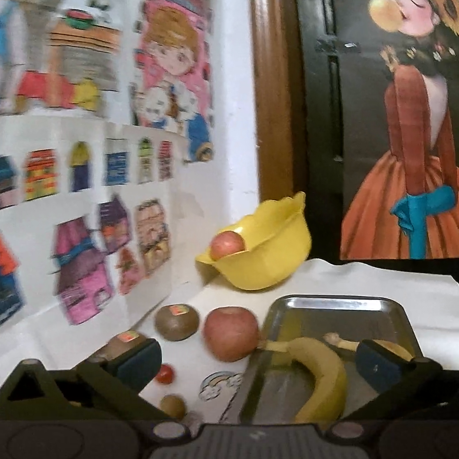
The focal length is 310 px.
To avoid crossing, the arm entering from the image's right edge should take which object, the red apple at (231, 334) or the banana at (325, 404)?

The banana.

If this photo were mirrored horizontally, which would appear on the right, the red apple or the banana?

The red apple.

